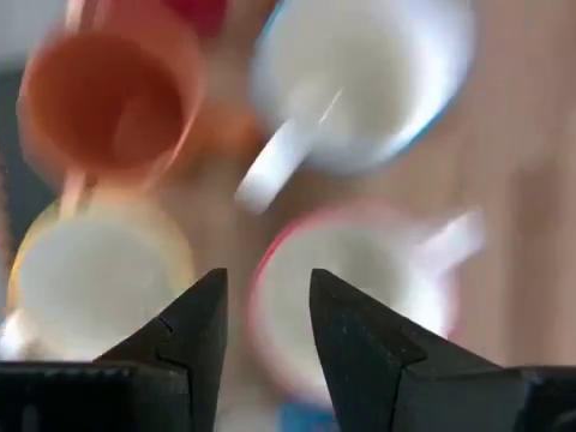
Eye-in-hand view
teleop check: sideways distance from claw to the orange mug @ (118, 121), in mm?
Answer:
92 mm left
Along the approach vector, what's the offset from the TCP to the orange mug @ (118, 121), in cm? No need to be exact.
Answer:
17 cm
